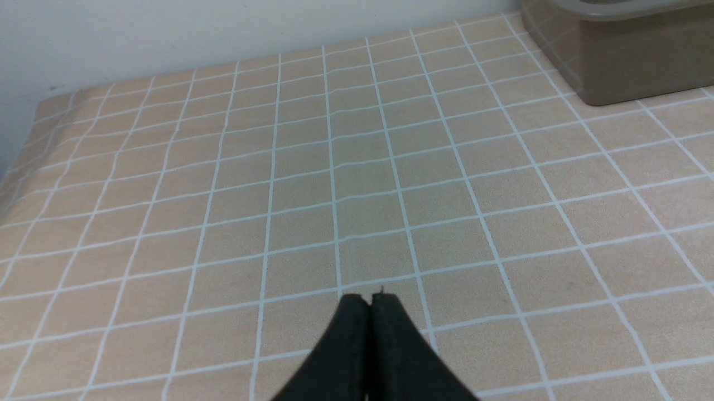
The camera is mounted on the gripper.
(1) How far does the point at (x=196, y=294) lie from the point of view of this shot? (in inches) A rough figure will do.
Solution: 12 in
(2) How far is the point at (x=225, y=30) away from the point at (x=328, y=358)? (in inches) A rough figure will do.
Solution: 20 in
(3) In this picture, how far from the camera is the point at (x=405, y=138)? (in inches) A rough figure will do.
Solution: 15 in
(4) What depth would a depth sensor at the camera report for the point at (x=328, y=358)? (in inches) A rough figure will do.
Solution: 3 in
